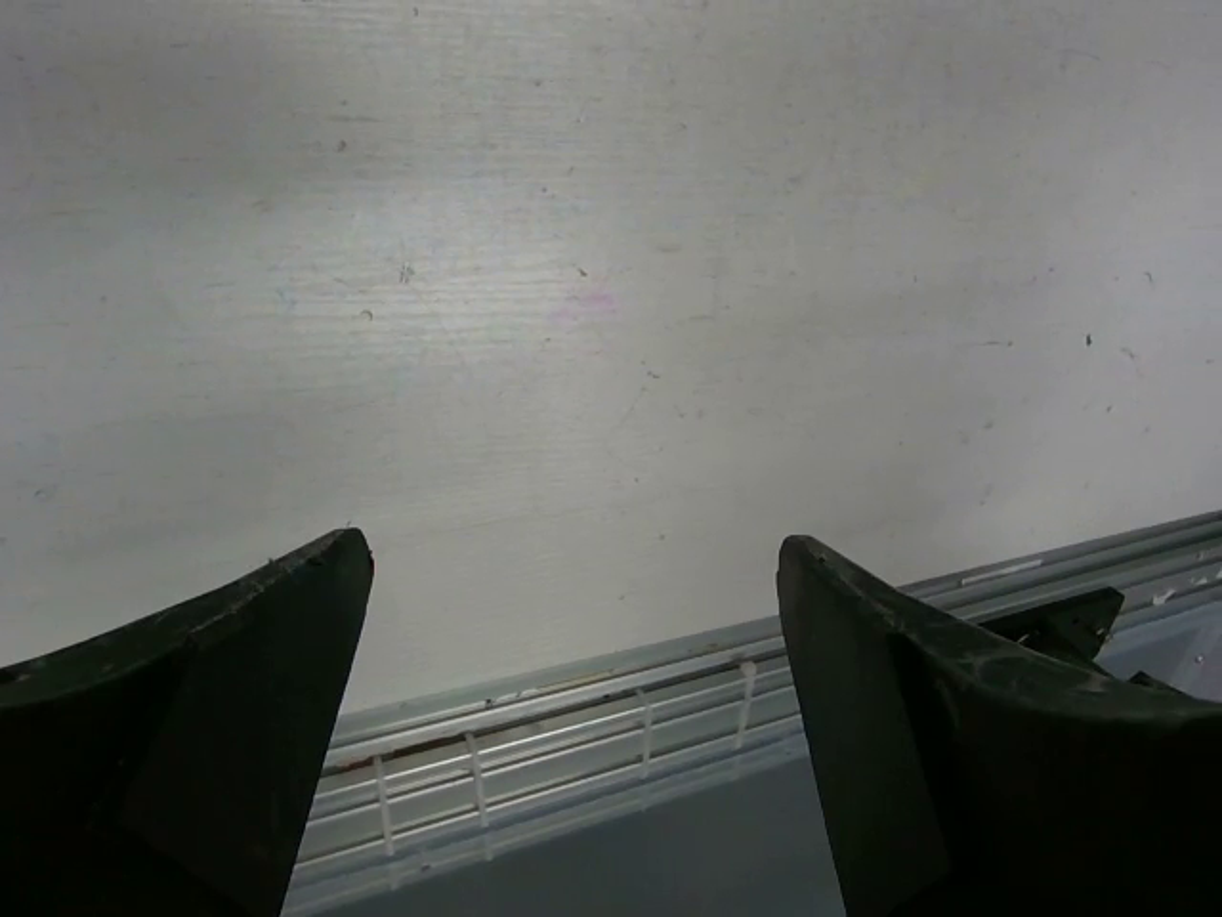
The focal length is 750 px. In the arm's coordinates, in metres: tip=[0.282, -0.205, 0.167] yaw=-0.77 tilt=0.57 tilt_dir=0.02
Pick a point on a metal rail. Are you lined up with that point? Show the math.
Metal rail: at (573, 736)
Where the gripper would land: (415, 331)
Gap right in the picture ≈ 0.061 m
Gap up in the picture ≈ -0.245 m
Picture right, in the arm's axes = (cos(yaw), sin(yaw)) = (cos(-0.77), sin(-0.77)) = (0.718, -0.696)
Picture up, in the arm's axes = (-sin(yaw), cos(yaw)) = (0.696, 0.718)
Move = gap right × picture right + gap up × picture up = 0.061 × (0.718, -0.696) + (-0.245) × (0.696, 0.718) = (-0.127, -0.218) m
Goal = tip + move = (0.282, -0.205) + (-0.127, -0.218) = (0.155, -0.423) m
Distance to move = √((-0.127)² + (-0.218)²) = 0.252 m
Lined up (within 0.02 m)? 0.252 ≥ 0.02, so no
